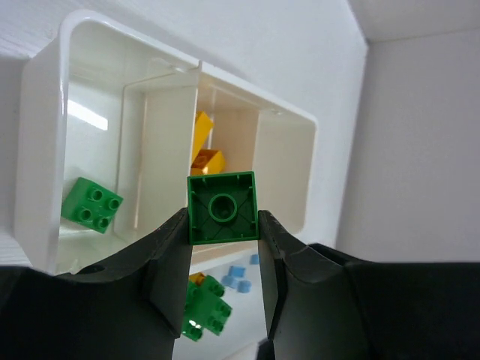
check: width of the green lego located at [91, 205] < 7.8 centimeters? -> yes
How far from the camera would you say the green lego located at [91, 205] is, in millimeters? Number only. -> 214
